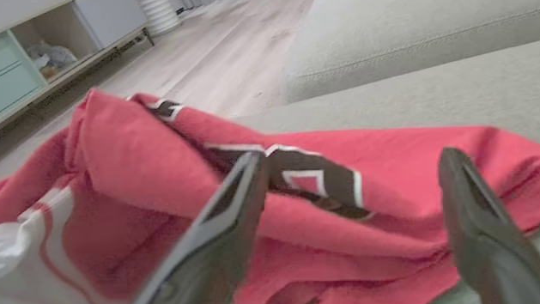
please estimate depth for the spot at (x=156, y=13)
A: 1317cm
B: 654cm
C: 324cm
Answer: C: 324cm
What depth does the camera see the spot at (x=199, y=69) at?
A: 213cm
B: 97cm
C: 44cm
D: 466cm
Answer: A: 213cm
Quick one: the spot at (x=286, y=15) or the spot at (x=436, y=278), which is farther out from the camera?
A: the spot at (x=286, y=15)
B: the spot at (x=436, y=278)
Answer: A: the spot at (x=286, y=15)
